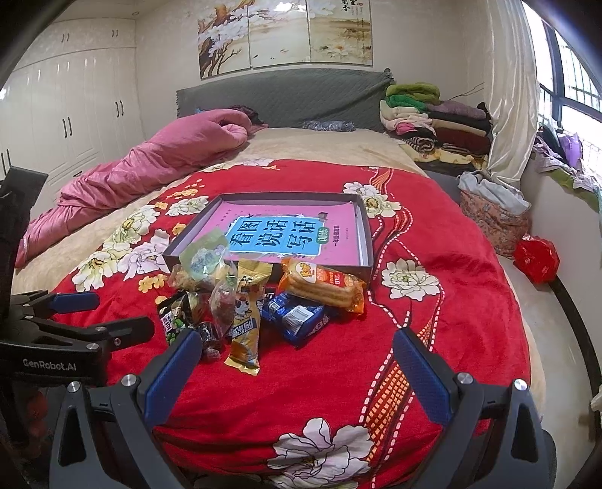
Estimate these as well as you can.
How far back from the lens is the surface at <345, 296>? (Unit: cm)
around 24.5 cm
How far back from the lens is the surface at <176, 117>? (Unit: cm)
around 198.1 cm
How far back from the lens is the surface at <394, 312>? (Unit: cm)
around 24.6 cm
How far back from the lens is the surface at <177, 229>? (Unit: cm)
around 41.2 cm
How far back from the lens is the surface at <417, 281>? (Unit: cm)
around 29.9 cm
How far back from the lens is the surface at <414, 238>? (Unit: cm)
around 34.9 cm
